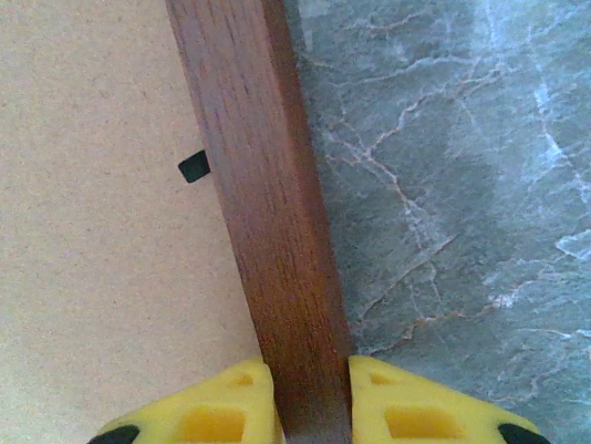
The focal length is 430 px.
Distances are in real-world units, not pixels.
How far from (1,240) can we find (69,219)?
21mm

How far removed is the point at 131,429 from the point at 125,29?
70 mm

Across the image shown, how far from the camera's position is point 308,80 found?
8.0 centimetres

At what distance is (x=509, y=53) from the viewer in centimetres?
7.2

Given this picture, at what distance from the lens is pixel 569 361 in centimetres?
9.0

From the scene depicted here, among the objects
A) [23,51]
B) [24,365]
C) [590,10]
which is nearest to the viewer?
[590,10]

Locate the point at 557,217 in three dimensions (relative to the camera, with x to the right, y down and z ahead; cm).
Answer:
(5.0, -0.1, 8.0)

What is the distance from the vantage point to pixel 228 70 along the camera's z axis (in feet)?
0.224

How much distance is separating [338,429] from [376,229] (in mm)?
41

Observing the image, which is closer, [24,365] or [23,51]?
[23,51]

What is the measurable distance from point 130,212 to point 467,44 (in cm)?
7.6

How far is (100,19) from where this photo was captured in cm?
8.3

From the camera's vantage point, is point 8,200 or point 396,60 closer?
point 396,60

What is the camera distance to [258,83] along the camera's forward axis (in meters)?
0.068

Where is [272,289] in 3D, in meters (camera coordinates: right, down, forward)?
(-0.004, 0.012, 0.079)

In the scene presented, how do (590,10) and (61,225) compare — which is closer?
(590,10)

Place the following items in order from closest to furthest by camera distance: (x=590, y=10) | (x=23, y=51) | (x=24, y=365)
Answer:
(x=590, y=10)
(x=23, y=51)
(x=24, y=365)

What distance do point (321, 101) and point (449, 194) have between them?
0.031 metres

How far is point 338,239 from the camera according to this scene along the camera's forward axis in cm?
9.0

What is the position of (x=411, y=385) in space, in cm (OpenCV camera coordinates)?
(2.0, 2.9, 7.5)

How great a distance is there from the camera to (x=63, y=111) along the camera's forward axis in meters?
0.091

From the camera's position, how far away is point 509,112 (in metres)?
0.075

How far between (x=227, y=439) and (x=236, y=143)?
4.9 centimetres
